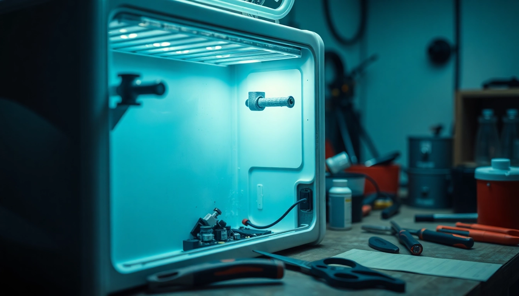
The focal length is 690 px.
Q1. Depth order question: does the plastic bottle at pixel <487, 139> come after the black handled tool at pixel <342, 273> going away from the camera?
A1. Yes

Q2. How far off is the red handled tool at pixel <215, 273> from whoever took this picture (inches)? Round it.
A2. 31

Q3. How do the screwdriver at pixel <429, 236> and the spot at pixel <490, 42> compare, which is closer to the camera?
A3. screwdriver at pixel <429, 236>

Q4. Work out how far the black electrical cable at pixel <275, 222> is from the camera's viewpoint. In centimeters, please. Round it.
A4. 97

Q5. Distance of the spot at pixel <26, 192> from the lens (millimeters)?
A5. 810

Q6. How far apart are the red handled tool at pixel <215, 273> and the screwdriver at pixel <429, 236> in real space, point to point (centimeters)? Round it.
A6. 39

